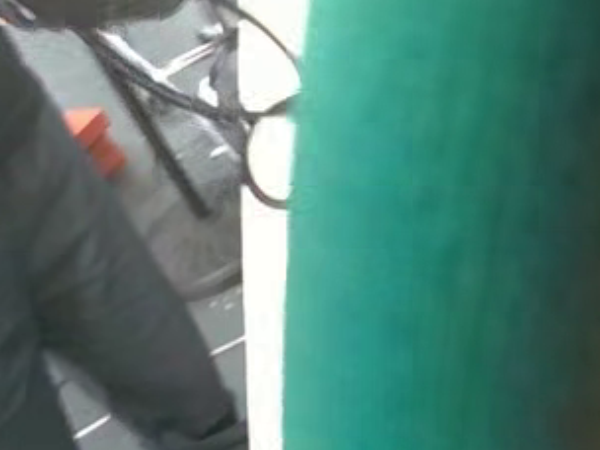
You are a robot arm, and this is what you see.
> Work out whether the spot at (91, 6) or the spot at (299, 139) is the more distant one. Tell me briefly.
The spot at (91, 6) sits farther back.
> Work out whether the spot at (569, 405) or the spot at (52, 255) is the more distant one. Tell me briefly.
The spot at (52, 255) sits farther back.
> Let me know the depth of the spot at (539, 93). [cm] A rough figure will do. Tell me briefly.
It's about 5 cm away.
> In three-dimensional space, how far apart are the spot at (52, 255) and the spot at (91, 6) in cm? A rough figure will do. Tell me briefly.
About 44 cm apart.
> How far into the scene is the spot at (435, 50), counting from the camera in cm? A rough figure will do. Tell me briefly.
The camera is 5 cm from the spot at (435, 50).
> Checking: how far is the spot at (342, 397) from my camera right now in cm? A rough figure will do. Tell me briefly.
It's roughly 6 cm from the lens.
